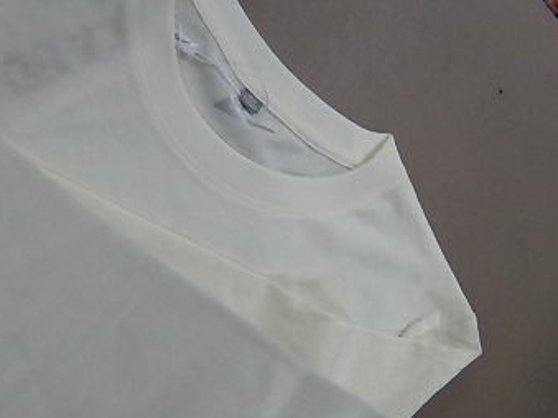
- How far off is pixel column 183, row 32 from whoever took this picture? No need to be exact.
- 437 mm
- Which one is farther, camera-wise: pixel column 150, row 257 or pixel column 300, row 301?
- Pixel column 300, row 301
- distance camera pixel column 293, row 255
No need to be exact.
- 465 mm
